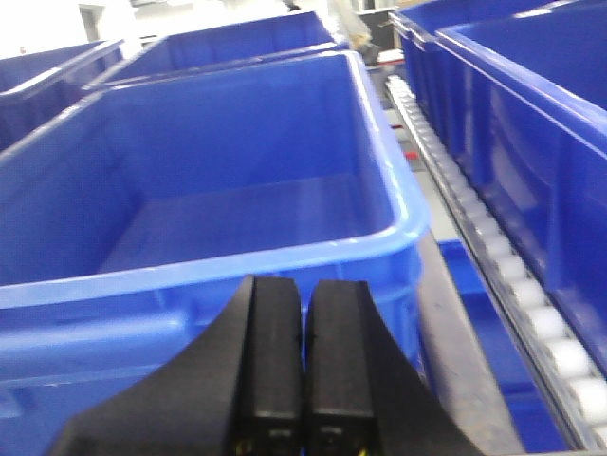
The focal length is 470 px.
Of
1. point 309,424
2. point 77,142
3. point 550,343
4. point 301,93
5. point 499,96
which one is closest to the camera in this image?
point 309,424

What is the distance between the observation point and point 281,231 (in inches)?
20.21

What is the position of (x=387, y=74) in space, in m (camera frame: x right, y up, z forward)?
(0.205, 0.286, 1.012)

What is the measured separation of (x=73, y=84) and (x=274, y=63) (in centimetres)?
55.8

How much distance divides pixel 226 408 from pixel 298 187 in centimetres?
53.0

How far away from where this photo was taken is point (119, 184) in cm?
57.1

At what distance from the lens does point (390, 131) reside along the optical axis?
30.7cm

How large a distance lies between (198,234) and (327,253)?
0.37 metres

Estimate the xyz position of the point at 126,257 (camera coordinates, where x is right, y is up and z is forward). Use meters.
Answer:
(-0.184, -0.056, 0.519)

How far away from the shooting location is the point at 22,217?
39.8 cm

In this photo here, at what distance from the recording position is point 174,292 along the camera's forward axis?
0.646ft

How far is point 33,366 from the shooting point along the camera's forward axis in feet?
0.69

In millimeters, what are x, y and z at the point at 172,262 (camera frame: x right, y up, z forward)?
(-128, -59, 497)

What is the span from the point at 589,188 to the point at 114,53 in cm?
110.5

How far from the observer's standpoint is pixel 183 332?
0.20 meters

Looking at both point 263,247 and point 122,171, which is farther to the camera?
point 122,171

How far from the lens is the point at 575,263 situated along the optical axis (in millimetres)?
330

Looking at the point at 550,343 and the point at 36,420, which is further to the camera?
the point at 550,343

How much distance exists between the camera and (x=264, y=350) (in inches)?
3.63

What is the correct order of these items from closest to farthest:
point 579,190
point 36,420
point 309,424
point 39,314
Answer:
point 309,424 → point 39,314 → point 36,420 → point 579,190

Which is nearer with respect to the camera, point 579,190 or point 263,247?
point 579,190

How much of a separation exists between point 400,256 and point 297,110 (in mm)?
407

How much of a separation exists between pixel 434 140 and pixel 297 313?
639 mm
